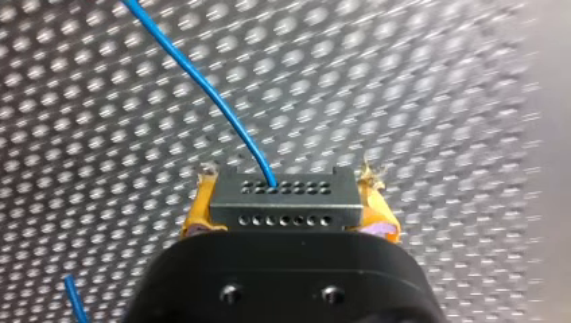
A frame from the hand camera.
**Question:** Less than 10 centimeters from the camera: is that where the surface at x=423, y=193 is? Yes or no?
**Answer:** no

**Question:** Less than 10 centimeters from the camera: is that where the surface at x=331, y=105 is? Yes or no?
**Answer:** no

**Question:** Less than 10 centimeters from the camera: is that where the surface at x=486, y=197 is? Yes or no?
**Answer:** no

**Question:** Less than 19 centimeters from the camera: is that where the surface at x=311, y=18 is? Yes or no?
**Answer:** no

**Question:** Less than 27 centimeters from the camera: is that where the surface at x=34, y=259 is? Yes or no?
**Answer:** no

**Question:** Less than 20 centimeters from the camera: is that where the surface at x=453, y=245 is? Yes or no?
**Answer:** no

